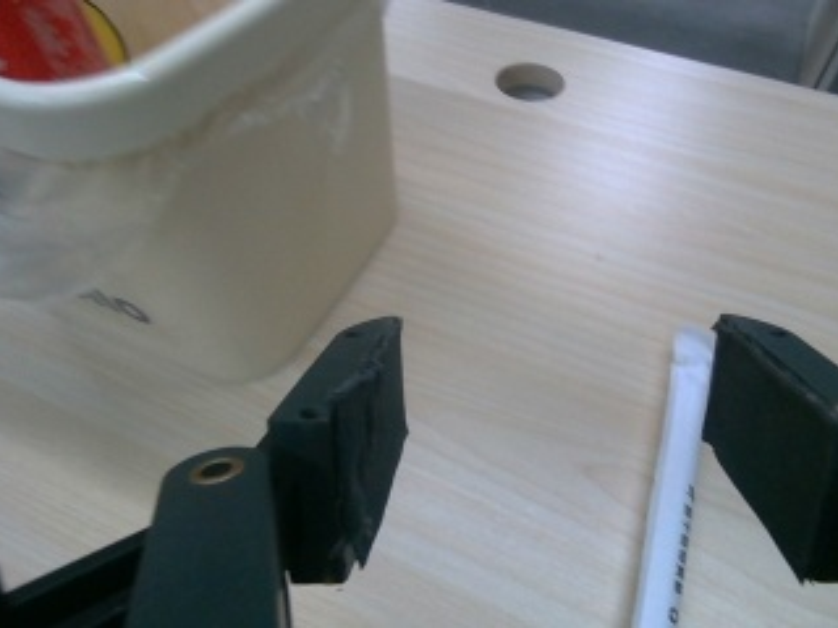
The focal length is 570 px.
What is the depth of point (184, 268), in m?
0.191
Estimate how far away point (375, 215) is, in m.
0.288
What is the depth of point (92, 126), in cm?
13.9
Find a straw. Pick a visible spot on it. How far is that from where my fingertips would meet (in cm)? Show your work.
Where the fingertips would meet: at (549, 347), depth ~ 11.2 cm
Straw: at (674, 482), depth ~ 22.6 cm
Forward = object depth - fingertip depth = 22.6 - 11.2 = 11.4 cm
Right of the fingertips ~ 5.9 cm
Down from the fingertips ~ 6.1 cm
Total distance = sqrt(forward**2 + right**2 + down**2) = sqrt(11.4**2 + 5.9**2 + 6.1**2) = 14.2 cm
